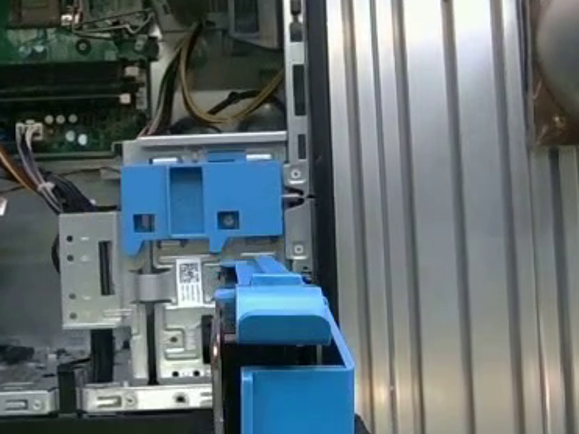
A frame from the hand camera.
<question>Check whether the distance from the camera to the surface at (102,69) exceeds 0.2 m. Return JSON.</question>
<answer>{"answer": true}</answer>
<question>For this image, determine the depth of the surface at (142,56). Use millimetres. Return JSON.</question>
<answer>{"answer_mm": 460}</answer>
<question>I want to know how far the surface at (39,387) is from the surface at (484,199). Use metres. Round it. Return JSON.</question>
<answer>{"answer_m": 0.36}</answer>
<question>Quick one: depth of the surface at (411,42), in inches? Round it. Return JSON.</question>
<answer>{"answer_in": 20}</answer>
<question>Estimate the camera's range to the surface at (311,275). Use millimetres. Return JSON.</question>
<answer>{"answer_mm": 320}</answer>
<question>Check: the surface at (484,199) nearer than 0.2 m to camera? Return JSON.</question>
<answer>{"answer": false}</answer>
